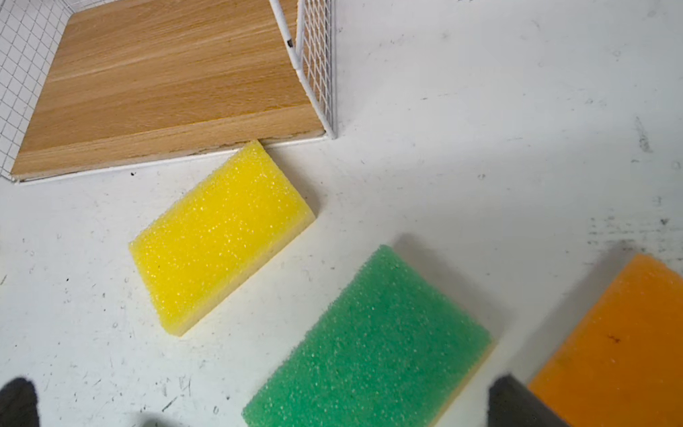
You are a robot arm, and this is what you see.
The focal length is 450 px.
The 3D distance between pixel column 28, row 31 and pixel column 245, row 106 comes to 35cm.
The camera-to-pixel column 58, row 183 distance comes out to 37cm.
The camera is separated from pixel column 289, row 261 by 30cm.
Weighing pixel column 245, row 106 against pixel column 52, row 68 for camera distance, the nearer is pixel column 245, row 106.
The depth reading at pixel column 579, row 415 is 23cm.
